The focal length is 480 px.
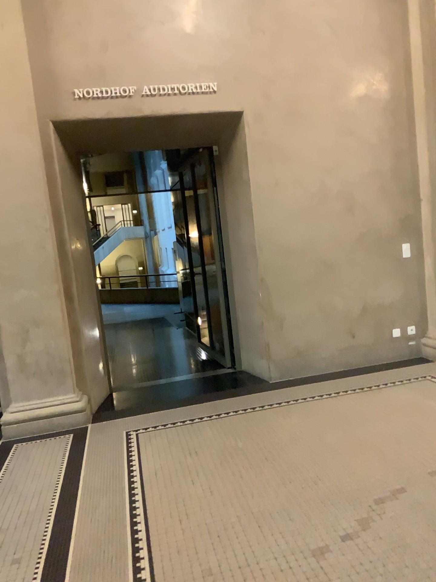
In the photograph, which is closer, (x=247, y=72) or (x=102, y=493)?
(x=102, y=493)

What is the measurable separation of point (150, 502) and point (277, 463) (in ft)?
2.81

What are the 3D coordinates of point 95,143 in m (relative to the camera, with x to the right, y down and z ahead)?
(-1.25, -1.46, 4.96)

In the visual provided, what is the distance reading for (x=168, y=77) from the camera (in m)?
4.49

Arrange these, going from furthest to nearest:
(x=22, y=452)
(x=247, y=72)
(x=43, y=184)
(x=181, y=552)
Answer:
1. (x=247, y=72)
2. (x=43, y=184)
3. (x=22, y=452)
4. (x=181, y=552)

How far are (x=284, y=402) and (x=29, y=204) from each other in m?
2.82

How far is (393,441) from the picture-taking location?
3299 mm

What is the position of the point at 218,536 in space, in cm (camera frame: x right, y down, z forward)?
(1, 130, 248)

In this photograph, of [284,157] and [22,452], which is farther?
[284,157]

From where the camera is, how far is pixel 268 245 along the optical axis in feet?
15.8

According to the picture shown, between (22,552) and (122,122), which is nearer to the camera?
(22,552)

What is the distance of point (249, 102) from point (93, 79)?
1.48m

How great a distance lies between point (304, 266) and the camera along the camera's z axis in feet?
16.2

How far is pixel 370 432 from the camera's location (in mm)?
3471

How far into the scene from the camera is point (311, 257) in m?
4.95

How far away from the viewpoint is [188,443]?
3.62 m

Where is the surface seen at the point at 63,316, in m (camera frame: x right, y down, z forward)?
(-1.38, 0.28, 4.32)

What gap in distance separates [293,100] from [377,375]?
2866mm

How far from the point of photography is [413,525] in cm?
240

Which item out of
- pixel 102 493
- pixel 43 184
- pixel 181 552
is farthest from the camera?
pixel 43 184

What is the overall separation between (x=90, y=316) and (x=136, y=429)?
4.58 ft

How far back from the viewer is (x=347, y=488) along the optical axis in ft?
9.10

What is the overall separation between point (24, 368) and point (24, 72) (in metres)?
2.55
